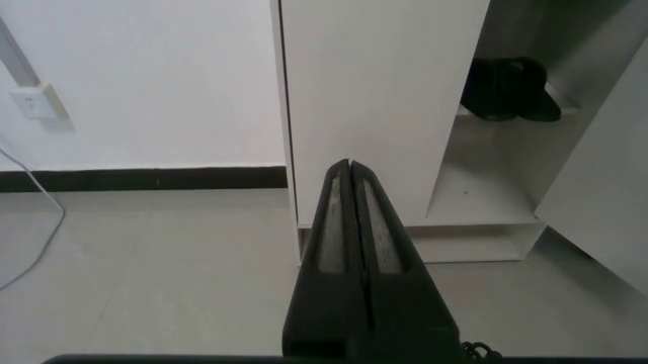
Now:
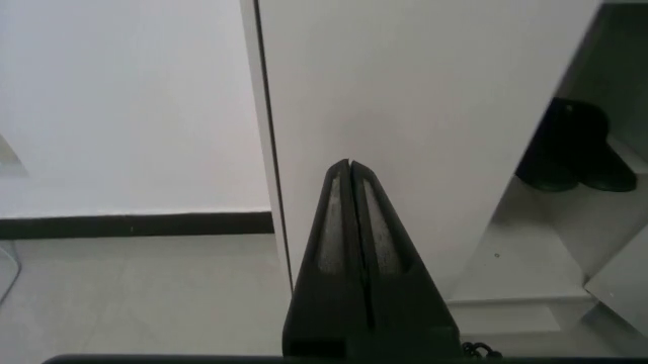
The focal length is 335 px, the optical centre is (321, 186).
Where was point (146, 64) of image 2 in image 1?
[181, 32]
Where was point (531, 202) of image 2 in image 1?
[496, 154]
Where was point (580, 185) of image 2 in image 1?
[531, 132]
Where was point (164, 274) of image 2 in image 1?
[187, 217]
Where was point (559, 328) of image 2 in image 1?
[517, 253]
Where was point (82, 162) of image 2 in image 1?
[121, 118]
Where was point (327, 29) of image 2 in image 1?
out of view
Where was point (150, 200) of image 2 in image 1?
[176, 155]
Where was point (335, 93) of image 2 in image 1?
[333, 30]
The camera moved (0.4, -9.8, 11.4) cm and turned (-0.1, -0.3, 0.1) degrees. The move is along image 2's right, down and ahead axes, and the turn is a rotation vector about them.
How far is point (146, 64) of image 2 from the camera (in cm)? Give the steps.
Same point in image 1: (181, 32)
Lens distortion: small
With the camera's turn undone = (181, 32) rotated by (0.1, 0.3, -0.1) degrees = (183, 32)
Disparity in x = 183 - 146 = 37 px
Pixels from centre = 183 - 321 = -138 px
Depth = (focal length × move right - pixels from centre × move ahead) / disparity = (335 × 0.4 - (-138) × 11.4) / 37 = (134 - (-1573.2)) / 37 = 1707.2 / 37 = 46.1 cm
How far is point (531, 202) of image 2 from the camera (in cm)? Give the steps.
Same point in image 1: (496, 154)
Lens distortion: small
With the camera's turn undone = (496, 154) rotated by (0.1, 0.3, -0.1) degrees = (498, 153)
Disparity in y = 153 - 202 = -49 px
Pixels from centre = 153 - 186 = -33 px
Depth = (focal length × move down - pixels from centre × move ahead) / disparity = (335 × (-9.8) - (-33) × 11.4) / (-49) = (-3283 - (-376.2)) / (-49) = -2906.8 / (-49) = 59.3 cm
